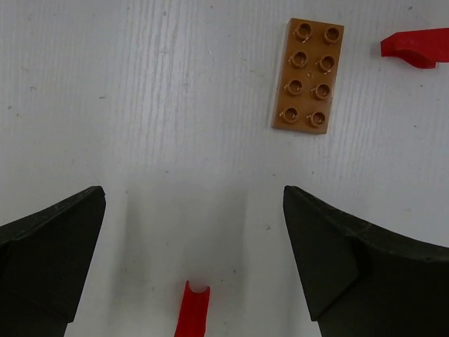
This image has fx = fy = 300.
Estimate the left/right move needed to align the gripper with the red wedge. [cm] Right 12.7 centimetres.
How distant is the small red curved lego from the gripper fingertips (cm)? 7.7 centimetres.
